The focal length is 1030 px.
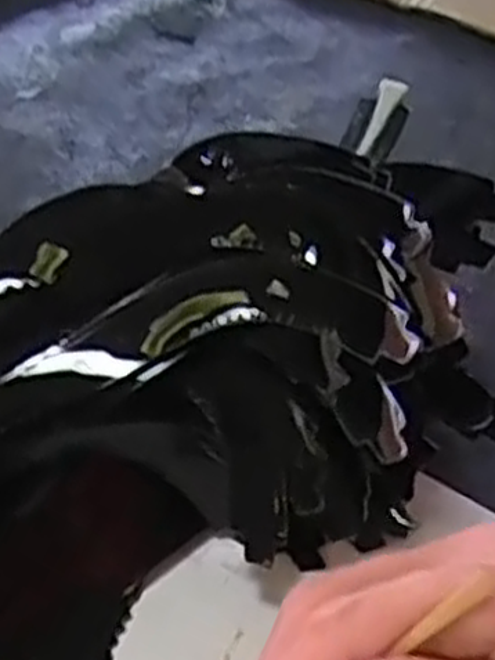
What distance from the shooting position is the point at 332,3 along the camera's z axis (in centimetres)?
65.0

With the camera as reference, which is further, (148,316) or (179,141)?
(179,141)

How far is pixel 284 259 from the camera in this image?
0.323m

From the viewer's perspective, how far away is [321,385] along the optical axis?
0.324m

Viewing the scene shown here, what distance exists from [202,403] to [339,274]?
6.2cm

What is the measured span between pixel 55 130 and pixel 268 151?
0.778ft

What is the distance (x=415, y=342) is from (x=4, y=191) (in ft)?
0.859

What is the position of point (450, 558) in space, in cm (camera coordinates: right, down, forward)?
(4.6, 5.2, 22.9)

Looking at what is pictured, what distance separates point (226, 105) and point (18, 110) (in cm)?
10.7

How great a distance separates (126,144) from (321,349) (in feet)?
0.825

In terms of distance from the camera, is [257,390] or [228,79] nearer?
[257,390]

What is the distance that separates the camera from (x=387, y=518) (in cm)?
35.6

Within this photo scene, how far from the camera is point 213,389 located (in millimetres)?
338

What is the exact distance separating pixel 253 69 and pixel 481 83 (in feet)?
0.412

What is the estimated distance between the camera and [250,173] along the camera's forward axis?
1.088 feet

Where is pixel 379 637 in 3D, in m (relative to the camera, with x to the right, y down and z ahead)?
(0.029, 0.067, 0.218)

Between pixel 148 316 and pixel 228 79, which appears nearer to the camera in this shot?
pixel 148 316

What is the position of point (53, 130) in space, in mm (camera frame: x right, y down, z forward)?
(-97, -98, 542)

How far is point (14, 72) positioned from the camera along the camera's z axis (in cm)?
58.7

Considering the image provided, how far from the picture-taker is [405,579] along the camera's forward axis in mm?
228

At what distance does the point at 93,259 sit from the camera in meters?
0.335
